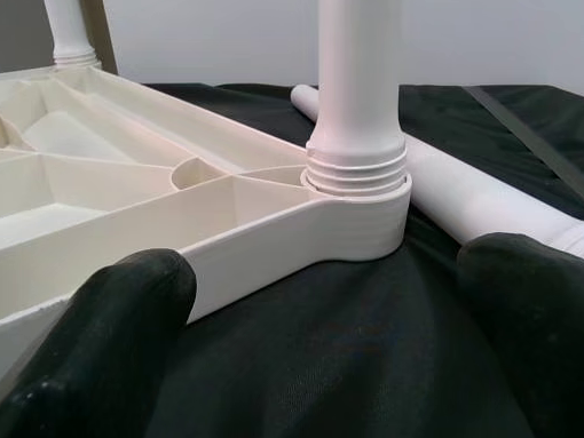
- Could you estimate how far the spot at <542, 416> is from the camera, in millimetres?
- 73 millimetres.
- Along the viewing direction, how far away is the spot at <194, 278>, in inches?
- 3.9 inches.
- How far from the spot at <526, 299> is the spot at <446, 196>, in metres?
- 0.153 metres.
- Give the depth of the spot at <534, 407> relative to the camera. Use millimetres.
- 75 millimetres.
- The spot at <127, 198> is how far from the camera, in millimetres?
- 251 millimetres.
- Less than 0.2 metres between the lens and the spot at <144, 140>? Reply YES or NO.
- NO.
